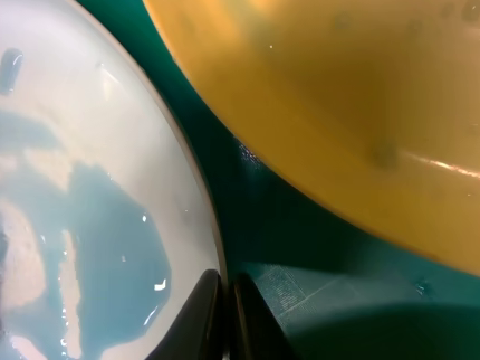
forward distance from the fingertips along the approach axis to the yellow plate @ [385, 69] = 11 millimeters
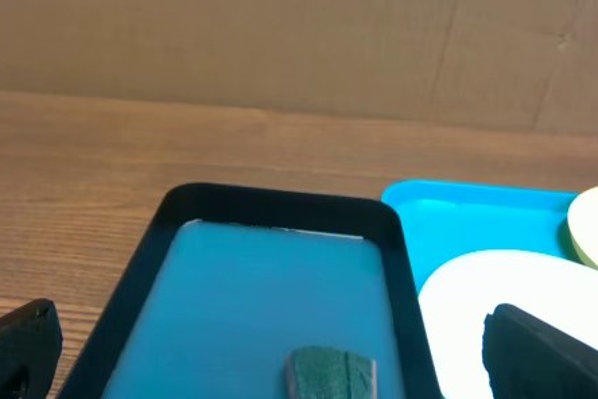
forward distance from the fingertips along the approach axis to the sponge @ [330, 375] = 90 millimeters
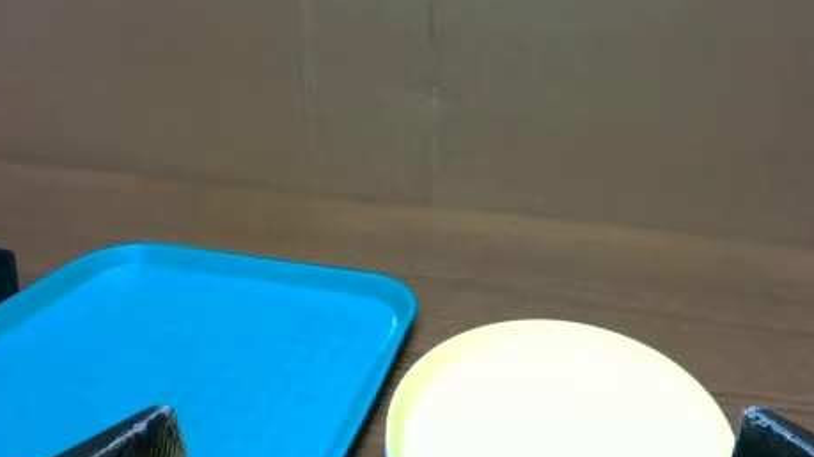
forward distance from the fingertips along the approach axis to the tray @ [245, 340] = 272 millimeters
